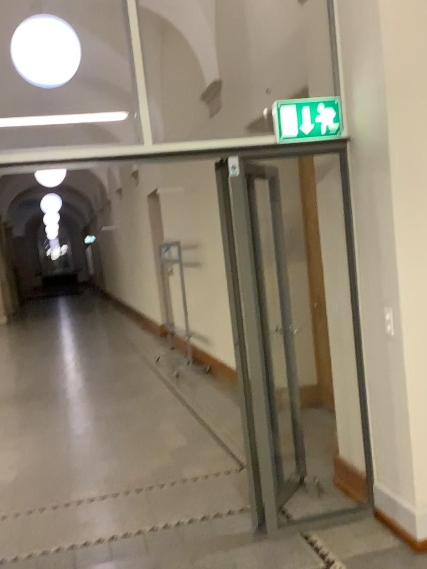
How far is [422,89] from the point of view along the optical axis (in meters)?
3.25

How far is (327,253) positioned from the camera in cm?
403

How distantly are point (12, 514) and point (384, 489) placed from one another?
2.42 metres

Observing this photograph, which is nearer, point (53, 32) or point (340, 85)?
point (340, 85)

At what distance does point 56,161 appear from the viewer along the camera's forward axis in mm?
3314

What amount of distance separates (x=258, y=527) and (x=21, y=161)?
2372 millimetres

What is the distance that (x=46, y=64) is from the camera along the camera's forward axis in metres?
4.87

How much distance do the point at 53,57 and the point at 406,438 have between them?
11.6ft

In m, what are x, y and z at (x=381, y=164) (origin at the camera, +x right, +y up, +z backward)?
(0.83, 0.59, -3.32)

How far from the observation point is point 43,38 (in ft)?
15.9

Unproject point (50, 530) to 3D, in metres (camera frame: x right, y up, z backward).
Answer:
(-1.01, -1.52, -4.08)

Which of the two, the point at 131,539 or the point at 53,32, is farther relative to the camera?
the point at 53,32

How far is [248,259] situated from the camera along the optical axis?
3.69 m

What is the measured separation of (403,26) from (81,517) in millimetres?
3371

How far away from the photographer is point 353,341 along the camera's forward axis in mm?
3918

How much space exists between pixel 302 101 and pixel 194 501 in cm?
256

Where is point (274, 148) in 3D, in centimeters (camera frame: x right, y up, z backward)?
(32, 71, -355)

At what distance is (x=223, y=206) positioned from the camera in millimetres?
3616

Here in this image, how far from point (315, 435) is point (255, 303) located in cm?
155

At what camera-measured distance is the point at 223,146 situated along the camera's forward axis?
3484mm
